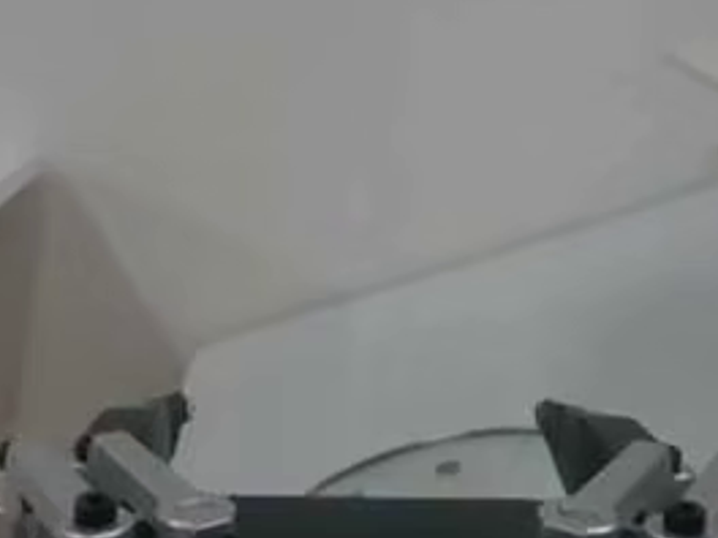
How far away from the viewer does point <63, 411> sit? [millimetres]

820

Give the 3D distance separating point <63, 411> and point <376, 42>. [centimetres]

43.8

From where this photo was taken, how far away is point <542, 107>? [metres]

0.705

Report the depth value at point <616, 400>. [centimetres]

52.1

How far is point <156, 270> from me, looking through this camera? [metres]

0.766

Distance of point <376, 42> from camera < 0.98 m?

yep

